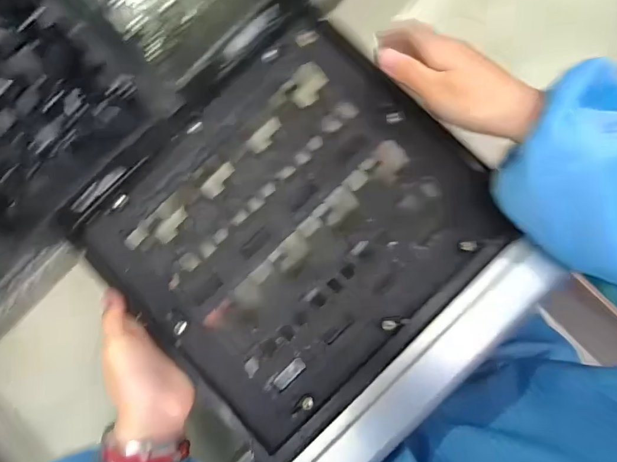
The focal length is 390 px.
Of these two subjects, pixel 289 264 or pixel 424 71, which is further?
pixel 289 264

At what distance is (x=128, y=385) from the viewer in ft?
0.92

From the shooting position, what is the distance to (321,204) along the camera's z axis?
1.114ft

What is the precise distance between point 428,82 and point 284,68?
128mm

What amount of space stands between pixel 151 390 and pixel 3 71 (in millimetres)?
272

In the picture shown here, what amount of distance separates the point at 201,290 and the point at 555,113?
0.29 metres

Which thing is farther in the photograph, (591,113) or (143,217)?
(143,217)

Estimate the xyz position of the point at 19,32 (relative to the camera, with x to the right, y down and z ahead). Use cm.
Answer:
(-22.4, -15.3, 30.2)

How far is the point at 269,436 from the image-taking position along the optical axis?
321mm

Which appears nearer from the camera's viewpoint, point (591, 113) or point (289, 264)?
point (591, 113)

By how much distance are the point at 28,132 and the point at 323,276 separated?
0.27 meters

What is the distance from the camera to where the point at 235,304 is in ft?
1.11

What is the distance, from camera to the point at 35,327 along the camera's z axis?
1.515 ft

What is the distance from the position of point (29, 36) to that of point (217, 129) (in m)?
0.16

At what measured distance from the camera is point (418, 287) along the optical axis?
0.33 metres

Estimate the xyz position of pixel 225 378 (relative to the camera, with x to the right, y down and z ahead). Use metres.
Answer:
(-0.071, 0.125, 0.329)

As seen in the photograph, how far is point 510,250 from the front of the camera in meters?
0.31

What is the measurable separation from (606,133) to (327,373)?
258 millimetres

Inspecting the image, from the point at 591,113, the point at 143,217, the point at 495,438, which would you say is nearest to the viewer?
the point at 591,113

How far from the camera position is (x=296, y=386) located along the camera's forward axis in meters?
0.33

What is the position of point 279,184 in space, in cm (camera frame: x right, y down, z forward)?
(-2.6, -4.0, 34.3)

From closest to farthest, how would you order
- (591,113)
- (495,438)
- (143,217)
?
(591,113)
(495,438)
(143,217)

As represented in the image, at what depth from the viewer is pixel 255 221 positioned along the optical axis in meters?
0.34
